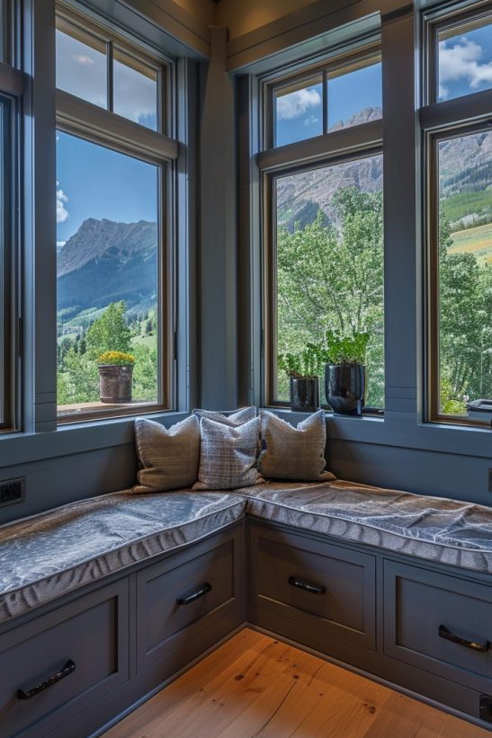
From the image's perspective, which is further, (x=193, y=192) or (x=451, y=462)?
(x=193, y=192)

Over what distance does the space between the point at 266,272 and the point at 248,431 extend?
39.5 inches

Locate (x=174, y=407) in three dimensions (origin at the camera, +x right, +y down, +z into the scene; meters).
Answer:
(-0.42, 0.22, 2.96)

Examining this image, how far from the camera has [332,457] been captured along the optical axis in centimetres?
265

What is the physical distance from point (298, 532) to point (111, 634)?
82 cm

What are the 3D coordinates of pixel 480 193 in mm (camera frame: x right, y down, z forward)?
(1108, -830, 2277)

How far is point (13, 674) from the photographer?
59.5 inches

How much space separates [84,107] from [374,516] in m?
2.31

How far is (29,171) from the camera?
2115mm

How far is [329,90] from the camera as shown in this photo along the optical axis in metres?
2.70

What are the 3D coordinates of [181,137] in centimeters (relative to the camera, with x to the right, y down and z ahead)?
(-39, -139, 288)

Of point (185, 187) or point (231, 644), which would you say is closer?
point (231, 644)

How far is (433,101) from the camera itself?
235 centimetres

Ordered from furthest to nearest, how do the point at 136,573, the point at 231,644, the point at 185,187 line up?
1. the point at 185,187
2. the point at 231,644
3. the point at 136,573

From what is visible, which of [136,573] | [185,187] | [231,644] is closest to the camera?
[136,573]

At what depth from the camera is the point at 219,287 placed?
2909 mm

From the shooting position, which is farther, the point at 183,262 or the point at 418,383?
the point at 183,262

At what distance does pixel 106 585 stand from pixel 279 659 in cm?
86

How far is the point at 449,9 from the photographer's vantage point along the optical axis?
2.25 meters

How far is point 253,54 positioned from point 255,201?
83cm

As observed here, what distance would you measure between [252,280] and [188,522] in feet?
4.96

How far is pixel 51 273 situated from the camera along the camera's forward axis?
2200 millimetres

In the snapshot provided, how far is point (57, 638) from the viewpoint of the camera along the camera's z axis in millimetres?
1620
